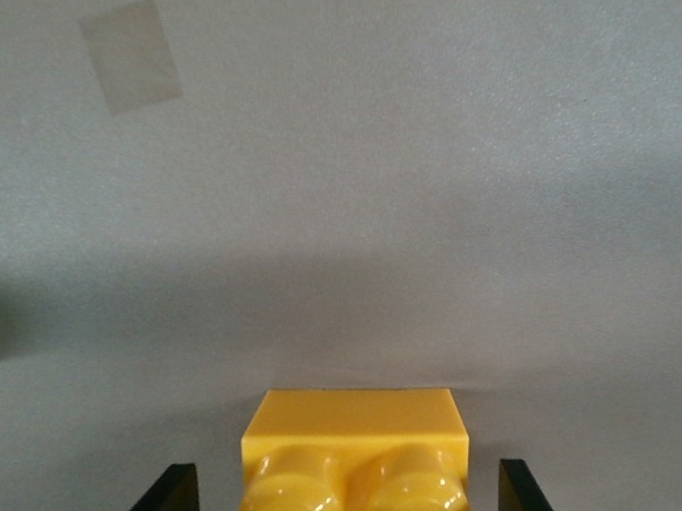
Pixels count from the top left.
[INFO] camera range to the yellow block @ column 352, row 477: 13.8 centimeters.
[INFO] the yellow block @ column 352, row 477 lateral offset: Right by 0.2 centimeters.
